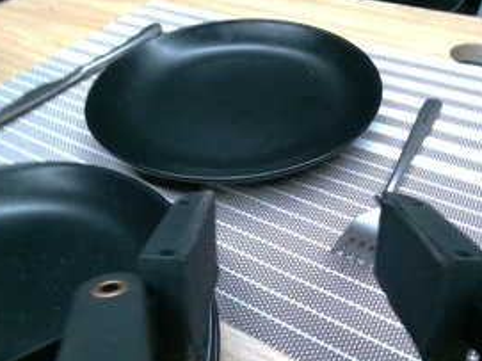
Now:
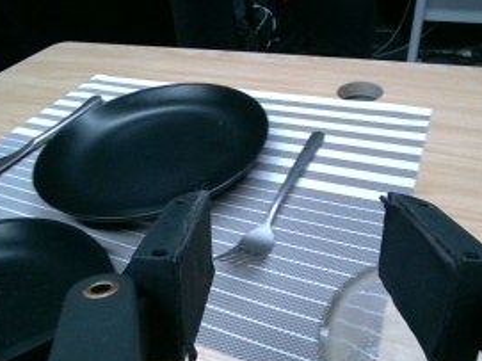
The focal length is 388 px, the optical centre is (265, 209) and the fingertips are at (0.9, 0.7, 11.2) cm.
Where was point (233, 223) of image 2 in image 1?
[337, 203]
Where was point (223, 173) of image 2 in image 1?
[319, 137]
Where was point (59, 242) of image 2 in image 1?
[118, 200]
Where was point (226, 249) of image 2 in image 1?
[332, 237]
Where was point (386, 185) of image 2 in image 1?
out of view
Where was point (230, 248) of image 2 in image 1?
[336, 235]
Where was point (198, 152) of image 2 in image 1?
[286, 105]
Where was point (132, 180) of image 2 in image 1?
[204, 131]
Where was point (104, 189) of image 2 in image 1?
[169, 137]
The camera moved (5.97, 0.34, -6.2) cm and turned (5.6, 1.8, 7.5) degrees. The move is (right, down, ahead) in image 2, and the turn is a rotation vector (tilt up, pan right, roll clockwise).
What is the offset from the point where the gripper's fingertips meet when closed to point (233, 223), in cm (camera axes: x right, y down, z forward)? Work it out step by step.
Same point in image 1: (337, 203)
Lens distortion: small
With the camera's turn undone = (337, 203) rotated by (-5.6, -1.8, -7.5) degrees = (326, 232)
Shift in x = 326 - 233 = 93 px
Pixels from centre = 326 - 265 = 61 px
Depth = (focal length * move right - pixels from centre * move ahead) / shift = (388 * 5.97 - 61 * (-6.2)) / 93 = (2316.36 - (-378.2)) / 93 = 2694.56 / 93 = 29.0 cm
Right of the camera = (x - centre x) * depth / focal length = (233 - 265) * 29.0 / 388 = -2.4 cm
Down from the camera = (y - centre y) * depth / focal length = (223 - 209) * 29.0 / 388 = 1.0 cm
From the fingertips = (right, down, depth) - fingertips = (-2.4, 1.0, 29.0) - (0.9, 0.7, 11.2) = (-3.3, 0.3, 17.8) cm
Would closing now pinch that exact spot? no
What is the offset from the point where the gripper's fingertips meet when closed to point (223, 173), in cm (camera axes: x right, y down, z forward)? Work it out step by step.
Same point in image 1: (319, 137)
Lens distortion: small
With the camera's turn undone = (319, 137) rotated by (-5.6, -1.8, -7.5) degrees = (299, 170)
Shift in x = 299 - 223 = 76 px
Pixels from centre = 299 - 265 = 34 px
Depth = (focal length * move right - pixels from centre * move ahead) / shift = (388 * 5.97 - 34 * (-6.2)) / 76 = (2316.36 - (-210.8)) / 76 = 2527.16 / 76 = 33.3 cm
Right of the camera = (x - centre x) * depth / focal length = (223 - 265) * 33.3 / 388 = -3.6 cm
Down from the camera = (y - centre y) * depth / focal length = (173 - 209) * 33.3 / 388 = -3.1 cm
From the fingertips = (right, down, depth) - fingertips = (-3.6, -3.1, 33.3) - (0.9, 0.7, 11.2) = (-4.5, -3.8, 22.1) cm
Would closing now pinch that exact spot? no
